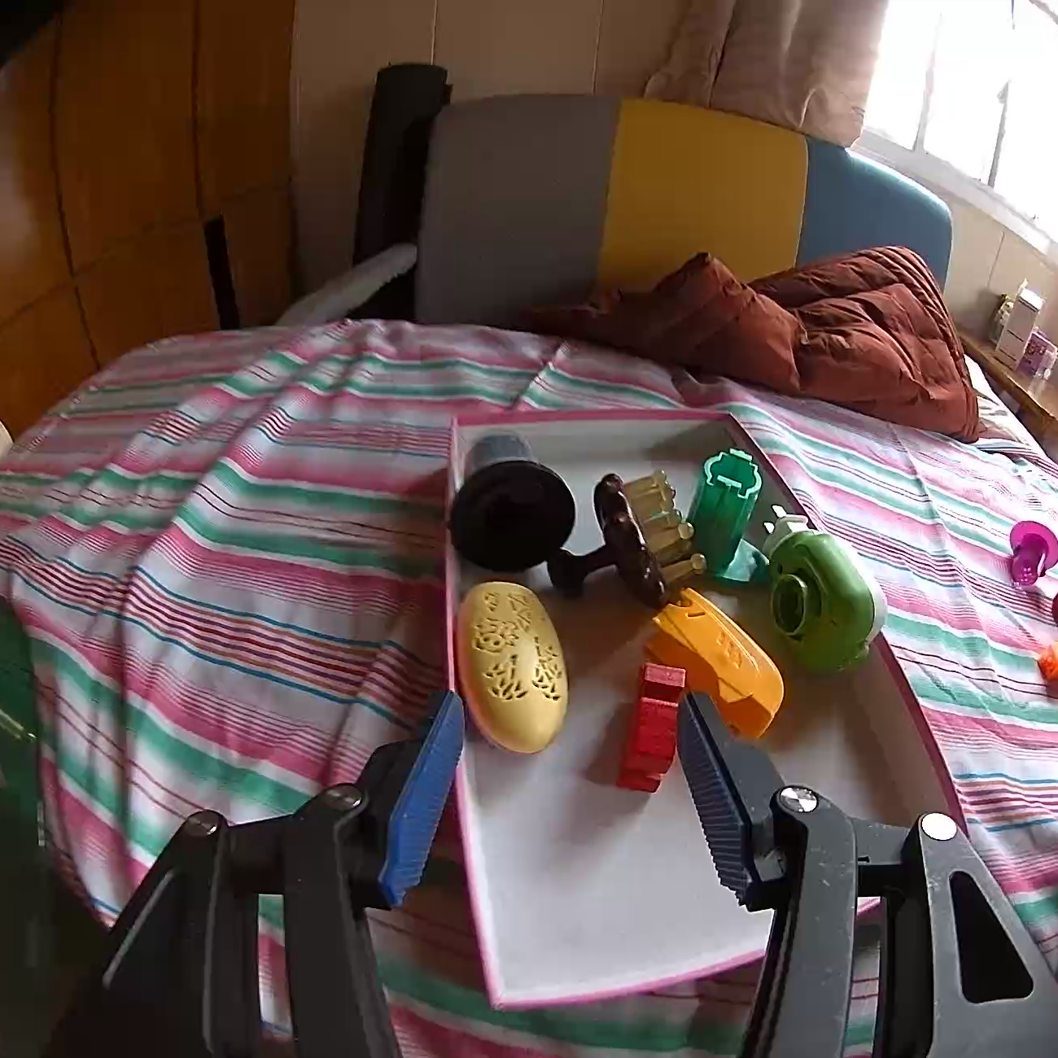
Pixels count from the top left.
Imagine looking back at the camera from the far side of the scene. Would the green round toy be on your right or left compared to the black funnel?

left

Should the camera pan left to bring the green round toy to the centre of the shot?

no

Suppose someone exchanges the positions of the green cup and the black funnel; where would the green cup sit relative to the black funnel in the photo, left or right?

left

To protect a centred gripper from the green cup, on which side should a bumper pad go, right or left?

right

